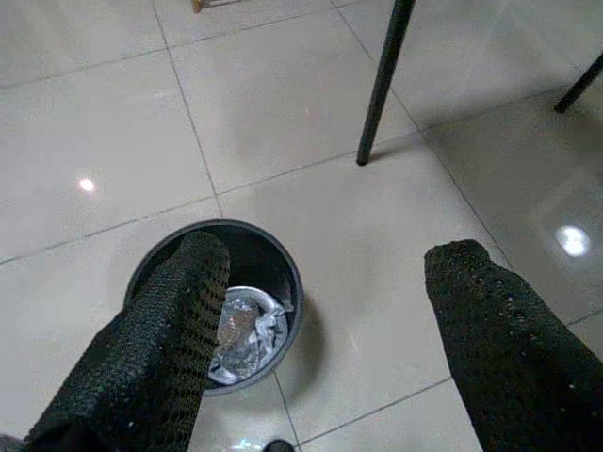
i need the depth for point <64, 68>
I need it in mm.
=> The depth of point <64, 68> is 1053 millimetres.
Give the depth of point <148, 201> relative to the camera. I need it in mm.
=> Point <148, 201> sits 873 millimetres from the camera.
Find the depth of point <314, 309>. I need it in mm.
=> The distance from the camera to point <314, 309> is 756 millimetres.
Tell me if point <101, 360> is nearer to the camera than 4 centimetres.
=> no
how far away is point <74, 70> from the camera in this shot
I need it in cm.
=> The z-distance from the camera to point <74, 70> is 104.9 centimetres.
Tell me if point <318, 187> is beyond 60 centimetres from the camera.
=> yes
